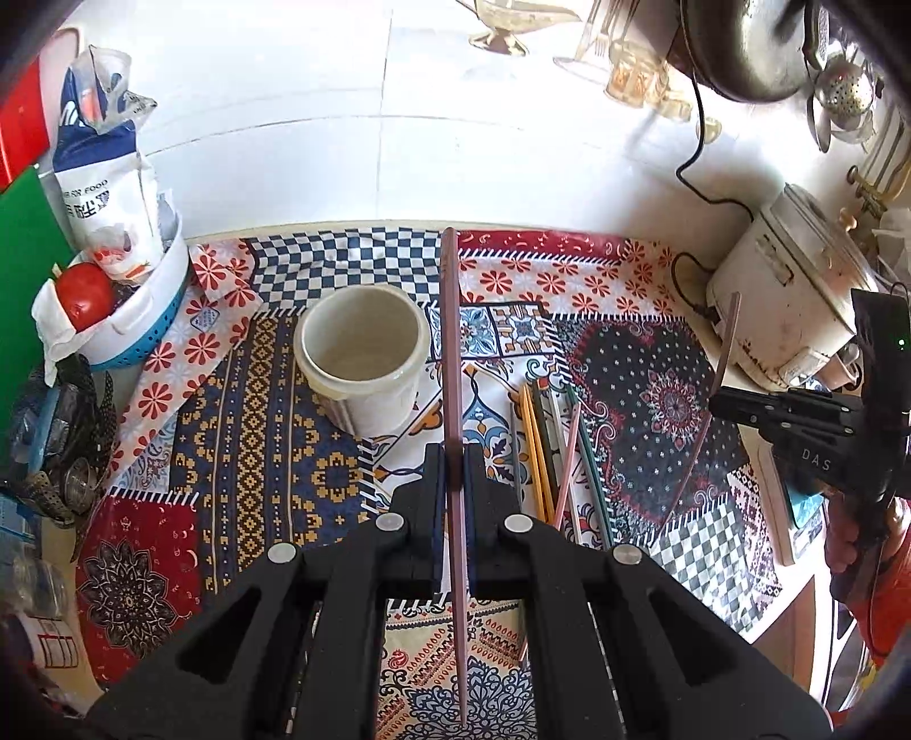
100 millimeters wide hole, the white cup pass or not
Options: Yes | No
Yes
